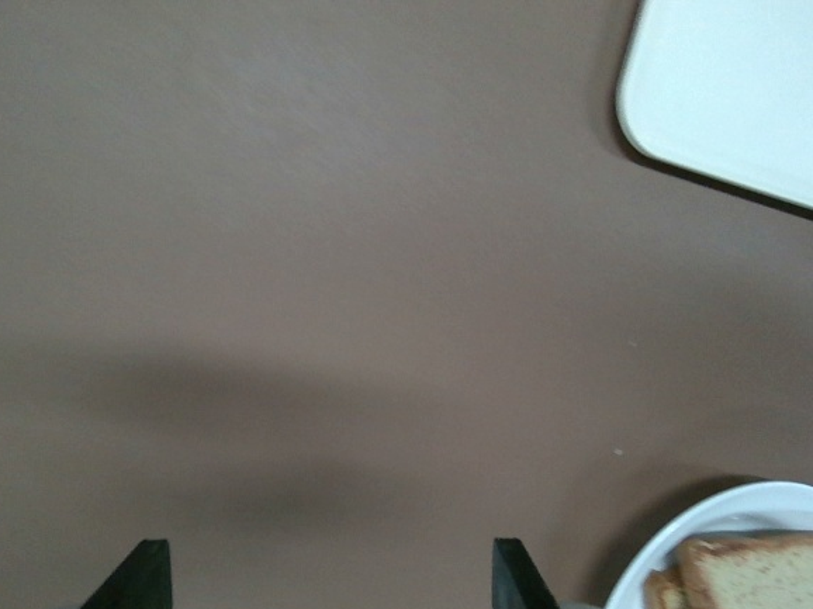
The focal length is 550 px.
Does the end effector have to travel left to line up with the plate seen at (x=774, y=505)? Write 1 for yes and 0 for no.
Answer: 0
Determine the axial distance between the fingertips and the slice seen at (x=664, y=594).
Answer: around 17.7 cm
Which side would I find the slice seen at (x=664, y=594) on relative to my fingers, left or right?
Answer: right
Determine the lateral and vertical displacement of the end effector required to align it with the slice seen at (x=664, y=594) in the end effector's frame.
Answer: right: 20.3 cm, down: 11.6 cm
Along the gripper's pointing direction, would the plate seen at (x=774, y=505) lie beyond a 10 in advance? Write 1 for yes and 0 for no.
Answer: 0
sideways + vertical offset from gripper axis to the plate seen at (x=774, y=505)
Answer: right: 27.8 cm, down: 6.1 cm
